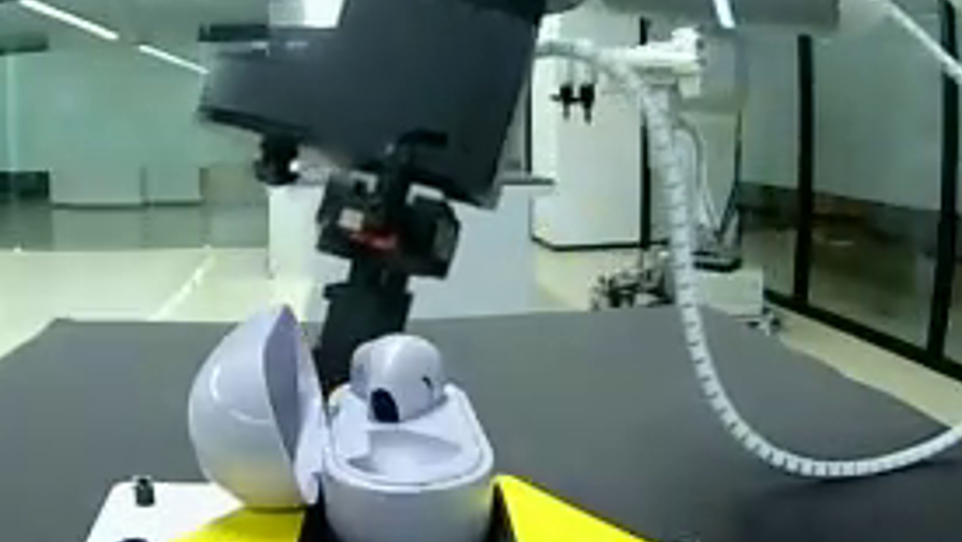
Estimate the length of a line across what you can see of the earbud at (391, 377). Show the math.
Actual size ~ 1.6 cm
Opposite edges: (351, 377), (442, 377)
Apparent size = 442 - 351 = 91 px
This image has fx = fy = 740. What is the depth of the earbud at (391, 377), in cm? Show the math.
Distance = focal length * actual size / apparent size = 740 * 1.6 / 91 = 13.0 cm
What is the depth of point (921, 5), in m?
2.528
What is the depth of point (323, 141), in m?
0.233
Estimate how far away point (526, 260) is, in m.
2.688
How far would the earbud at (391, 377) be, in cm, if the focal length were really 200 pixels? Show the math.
Distance = focal length * actual size / apparent size = 200 * 1.6 / 91 = 3.5 cm
